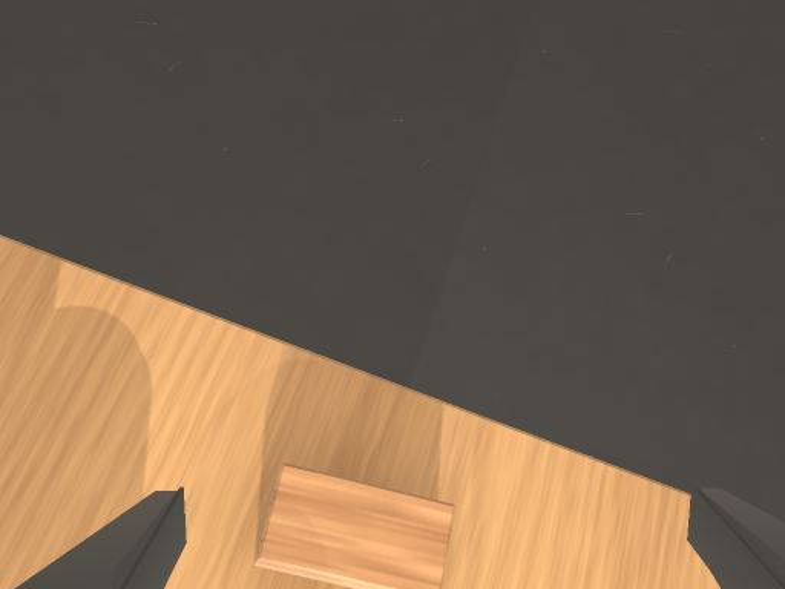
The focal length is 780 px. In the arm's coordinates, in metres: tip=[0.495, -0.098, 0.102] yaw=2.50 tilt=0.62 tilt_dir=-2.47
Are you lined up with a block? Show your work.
Block: at (354, 533)
Going straight down, the gripper lands at: (332, 569)
Gap right in the picture ≈ 0.008 m
Gap up in the picture ≈ 0.015 m
Picture right, in the arm's axes = (cos(yaw), sin(yaw)) = (cos(2.50), sin(2.50)) = (-0.801, 0.598)
Picture up, in the arm's axes = (-sin(yaw), cos(yaw)) = (-0.598, -0.801)
Move = gap right * picture right + gap up * picture up = 0.008 * (-0.801, 0.598) + 0.015 * (-0.598, -0.801) = (-0.015, -0.007) m
New position = tip + move = (0.495, -0.098) + (-0.015, -0.007) = (0.480, -0.105) m
Length of the move = sqrt((-0.015)^2 + (-0.007)^2) = 0.017 m
Lined up (within 0.02 m)? 0.017 < 0.02, so yes
